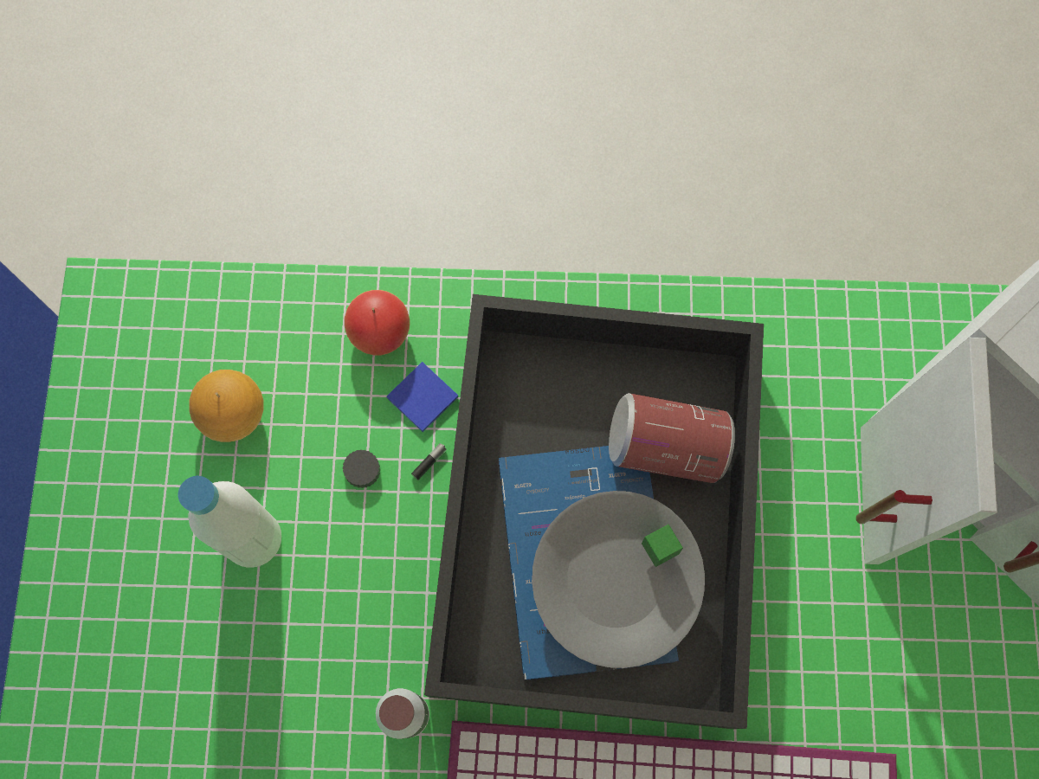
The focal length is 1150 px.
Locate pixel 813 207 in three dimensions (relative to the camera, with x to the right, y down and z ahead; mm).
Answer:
(533, -331, 2087)

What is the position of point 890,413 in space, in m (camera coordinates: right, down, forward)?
(0.364, 0.023, 1.128)

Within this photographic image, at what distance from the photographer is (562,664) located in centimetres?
112.5

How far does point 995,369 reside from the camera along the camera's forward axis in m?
1.081

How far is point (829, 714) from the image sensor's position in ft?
3.741

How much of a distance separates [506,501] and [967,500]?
44.7cm

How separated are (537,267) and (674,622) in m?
1.025

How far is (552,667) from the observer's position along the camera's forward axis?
1.124m

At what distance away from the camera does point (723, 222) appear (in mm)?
2074

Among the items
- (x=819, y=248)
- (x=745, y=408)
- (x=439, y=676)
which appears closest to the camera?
(x=439, y=676)

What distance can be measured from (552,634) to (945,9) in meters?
1.666

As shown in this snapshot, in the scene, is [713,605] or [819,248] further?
[819,248]

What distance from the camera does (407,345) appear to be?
1.241m

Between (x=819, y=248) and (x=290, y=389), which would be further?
(x=819, y=248)

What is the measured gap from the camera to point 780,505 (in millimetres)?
1199

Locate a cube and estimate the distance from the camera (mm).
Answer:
(661,545), 1107 mm

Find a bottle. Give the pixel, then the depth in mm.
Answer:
[230, 521], 1015 mm

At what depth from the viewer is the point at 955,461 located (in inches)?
37.64

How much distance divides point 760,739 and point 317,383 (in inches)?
22.87
